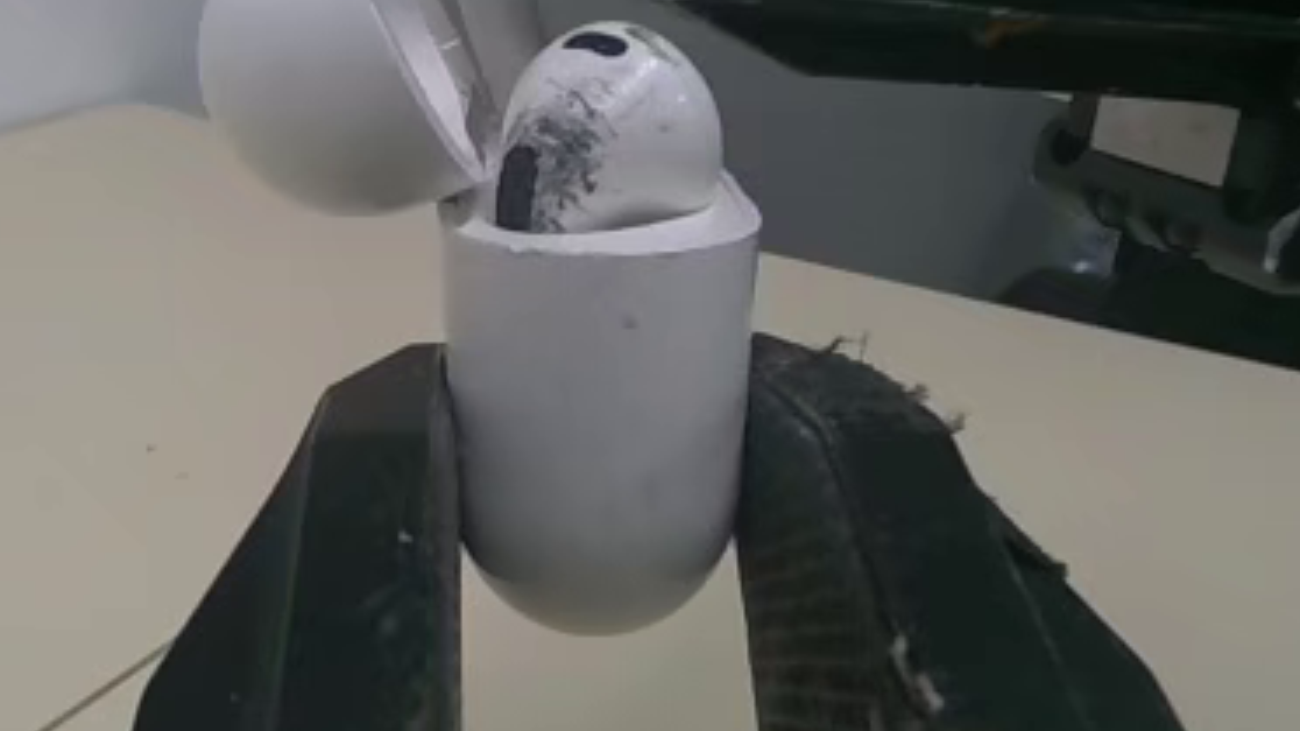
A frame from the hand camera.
(1) the white earbud at pixel (609, 141) how wide
(in inches)
Solution: about 0.5 inches
